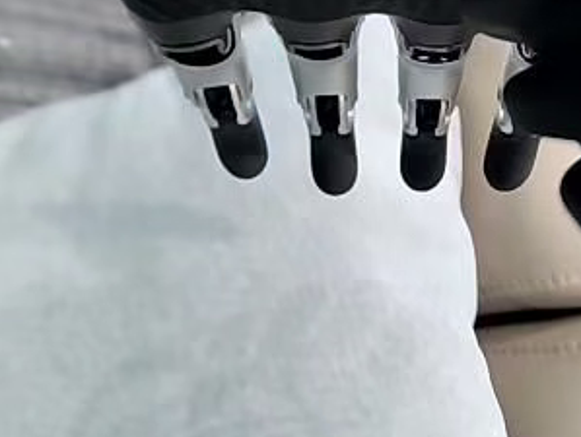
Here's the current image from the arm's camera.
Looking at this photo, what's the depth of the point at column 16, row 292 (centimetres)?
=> Roughly 33.3 centimetres from the viewpoint.
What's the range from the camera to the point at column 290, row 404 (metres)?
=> Its depth is about 0.263 metres.
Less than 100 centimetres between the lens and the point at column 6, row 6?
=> Yes
